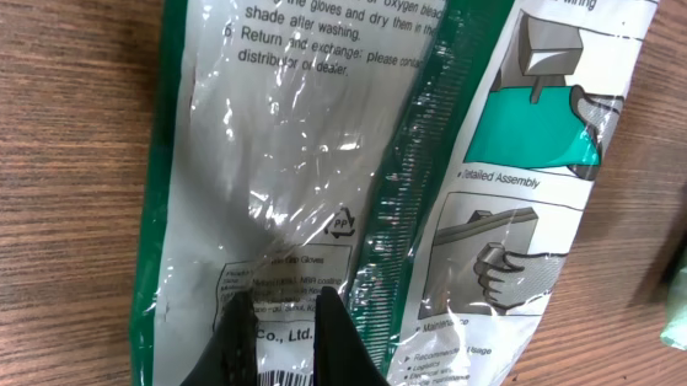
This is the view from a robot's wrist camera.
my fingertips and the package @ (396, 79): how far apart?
Around 0.059 m, I'd say.
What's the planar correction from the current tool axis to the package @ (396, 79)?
Shift 0.023 m to the right and 0.052 m up.
